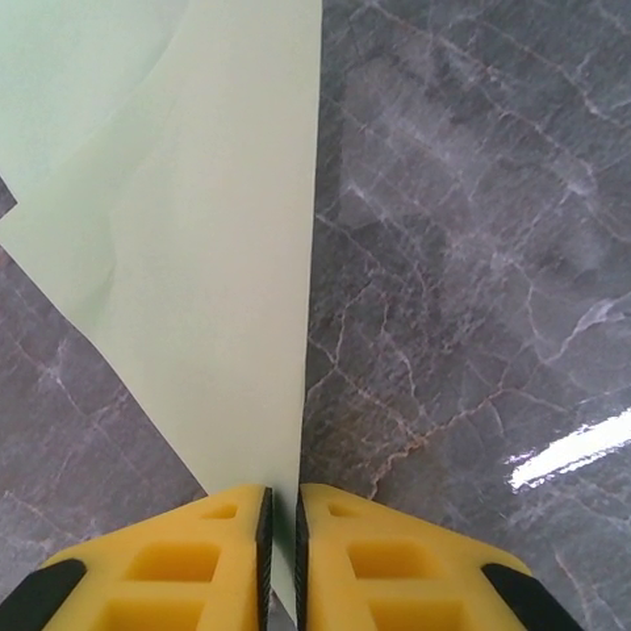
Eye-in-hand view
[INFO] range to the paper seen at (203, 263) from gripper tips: 4.7 cm
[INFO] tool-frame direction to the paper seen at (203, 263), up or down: up
